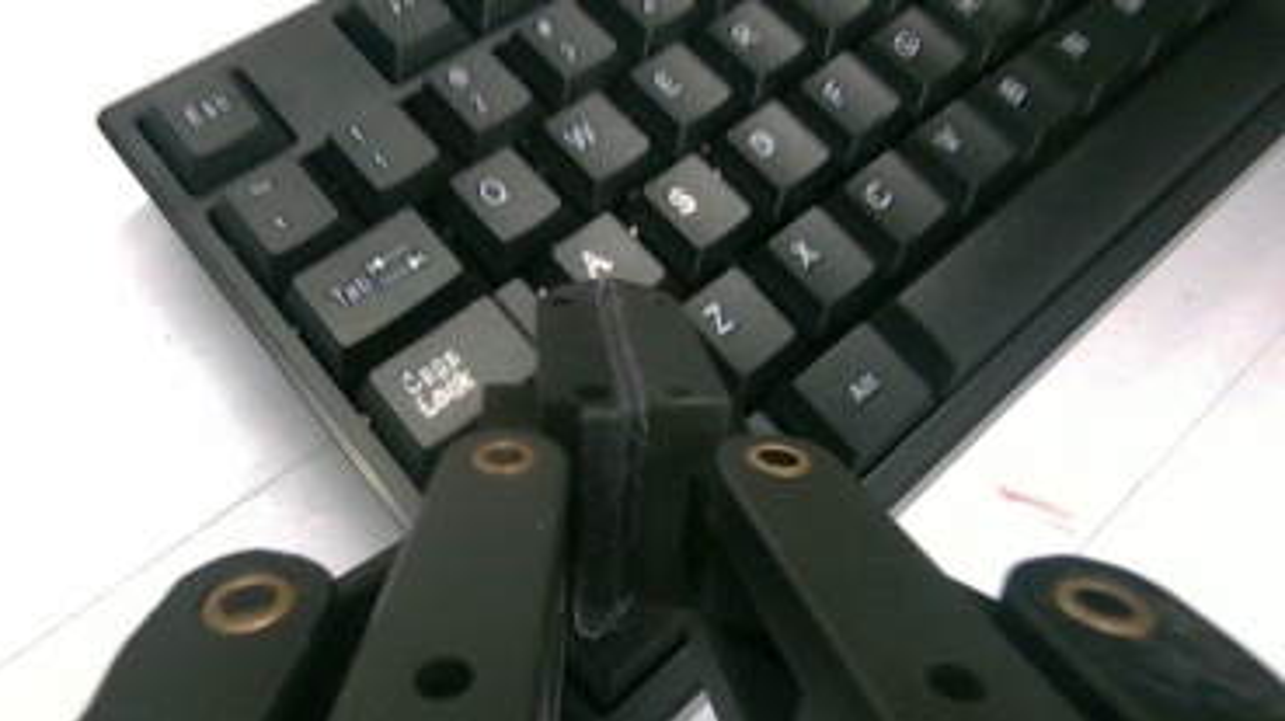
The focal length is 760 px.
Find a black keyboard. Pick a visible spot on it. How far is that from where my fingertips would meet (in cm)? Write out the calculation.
Where the fingertips would meet: at (580, 385), depth ≈ 10.8 cm
Black keyboard: at (893, 175), depth ≈ 12.6 cm
Forward = object depth - fingertip depth = 12.6 - 10.8 = 1.8 cm
Right of the fingertips ≈ 5.3 cm
Down from the fingertips ≈ -3.6 cm
Distance = √(forward² + right² + down²) = √(1.8² + 5.3² + (-3.6)²) = 6.7 cm
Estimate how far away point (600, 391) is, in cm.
7.7
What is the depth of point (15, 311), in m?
0.126
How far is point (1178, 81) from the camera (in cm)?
14.1
